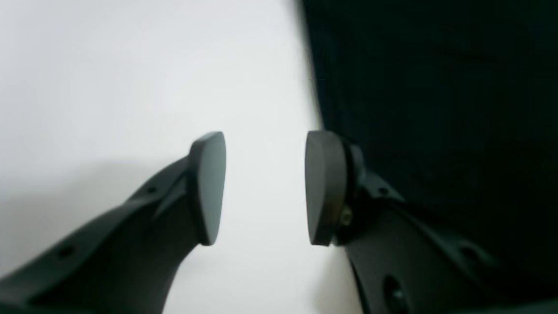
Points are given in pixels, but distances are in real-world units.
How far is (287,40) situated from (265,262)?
0.160 m

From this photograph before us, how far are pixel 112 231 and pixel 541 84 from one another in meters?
0.233

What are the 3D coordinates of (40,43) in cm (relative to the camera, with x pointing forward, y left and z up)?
(23.2, 21.4, 10.2)

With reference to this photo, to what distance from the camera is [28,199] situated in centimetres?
24.3

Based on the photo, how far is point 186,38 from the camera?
7.90 inches

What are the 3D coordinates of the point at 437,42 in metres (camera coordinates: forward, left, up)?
(0.172, -0.101, 0.073)

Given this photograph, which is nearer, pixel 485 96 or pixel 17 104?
pixel 485 96

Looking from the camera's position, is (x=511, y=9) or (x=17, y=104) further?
(x=17, y=104)

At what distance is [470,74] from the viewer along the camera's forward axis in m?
0.170

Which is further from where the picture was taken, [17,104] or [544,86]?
[17,104]

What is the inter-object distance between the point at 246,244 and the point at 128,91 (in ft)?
0.509

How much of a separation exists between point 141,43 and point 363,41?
0.553 feet

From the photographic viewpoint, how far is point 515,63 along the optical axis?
16.6 cm

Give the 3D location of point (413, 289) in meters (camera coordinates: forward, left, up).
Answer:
(0.065, -0.033, -0.033)

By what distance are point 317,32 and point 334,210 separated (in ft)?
0.460

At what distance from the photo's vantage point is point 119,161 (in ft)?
0.716

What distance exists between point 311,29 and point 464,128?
118 millimetres

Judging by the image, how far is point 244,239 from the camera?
0.197 meters

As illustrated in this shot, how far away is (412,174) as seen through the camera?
17.8cm

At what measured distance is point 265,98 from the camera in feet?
0.622

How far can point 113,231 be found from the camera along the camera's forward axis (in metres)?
0.062
